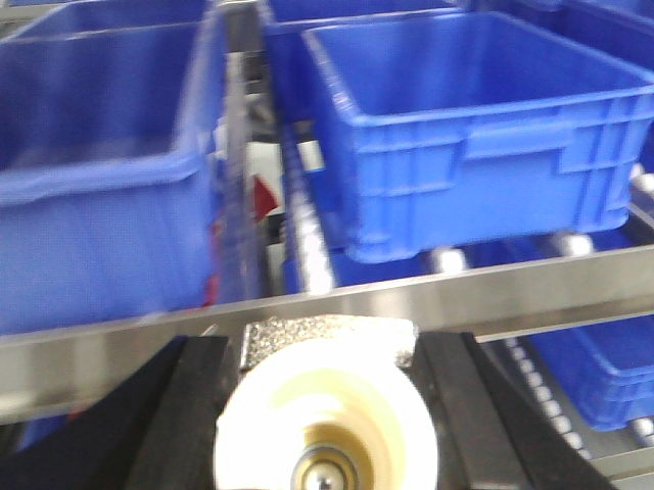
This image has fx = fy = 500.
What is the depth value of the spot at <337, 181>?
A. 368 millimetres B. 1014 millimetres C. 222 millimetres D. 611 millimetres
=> D
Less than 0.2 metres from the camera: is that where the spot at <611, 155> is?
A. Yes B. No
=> B
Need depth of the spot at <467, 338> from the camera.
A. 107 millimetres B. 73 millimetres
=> A
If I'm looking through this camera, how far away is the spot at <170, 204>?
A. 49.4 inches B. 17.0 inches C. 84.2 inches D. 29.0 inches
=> B
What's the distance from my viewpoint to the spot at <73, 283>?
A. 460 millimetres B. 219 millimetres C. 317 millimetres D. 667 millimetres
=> A
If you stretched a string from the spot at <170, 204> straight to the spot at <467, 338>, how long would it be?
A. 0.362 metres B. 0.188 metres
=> A
